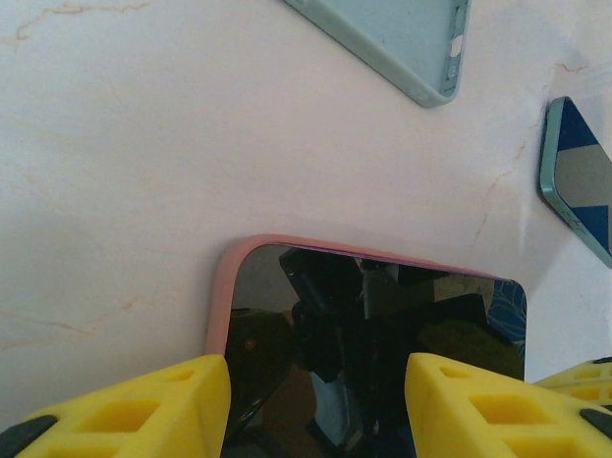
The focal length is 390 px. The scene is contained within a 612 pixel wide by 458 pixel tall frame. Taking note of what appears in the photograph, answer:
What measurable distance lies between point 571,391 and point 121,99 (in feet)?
0.634

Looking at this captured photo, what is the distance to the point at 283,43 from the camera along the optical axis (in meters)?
0.126

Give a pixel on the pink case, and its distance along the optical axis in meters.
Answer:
(219, 309), 0.097 meters

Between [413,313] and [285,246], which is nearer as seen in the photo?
[285,246]

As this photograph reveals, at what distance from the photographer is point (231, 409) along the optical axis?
0.093m

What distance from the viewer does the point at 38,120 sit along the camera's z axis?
8.6 cm

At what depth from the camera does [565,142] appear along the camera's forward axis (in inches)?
9.23

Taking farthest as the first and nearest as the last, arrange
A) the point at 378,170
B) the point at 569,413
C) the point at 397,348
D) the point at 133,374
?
the point at 378,170
the point at 397,348
the point at 133,374
the point at 569,413

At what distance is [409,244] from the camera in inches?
6.19

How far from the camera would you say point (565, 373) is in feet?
0.567

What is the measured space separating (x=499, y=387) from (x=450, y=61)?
0.499 ft

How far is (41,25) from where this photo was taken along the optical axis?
8.7cm

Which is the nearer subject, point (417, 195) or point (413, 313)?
point (413, 313)

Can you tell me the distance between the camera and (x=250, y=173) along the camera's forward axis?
0.383 feet

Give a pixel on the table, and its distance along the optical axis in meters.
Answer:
(114, 172), 0.094 meters

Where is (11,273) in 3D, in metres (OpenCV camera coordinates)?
(-0.062, 0.009, 0.081)

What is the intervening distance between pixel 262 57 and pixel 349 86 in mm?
36

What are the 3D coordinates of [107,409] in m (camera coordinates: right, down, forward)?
(-0.036, 0.032, 0.069)

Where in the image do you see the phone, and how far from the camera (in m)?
(388, 338), 0.122 m

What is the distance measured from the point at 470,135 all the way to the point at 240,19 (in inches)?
4.92
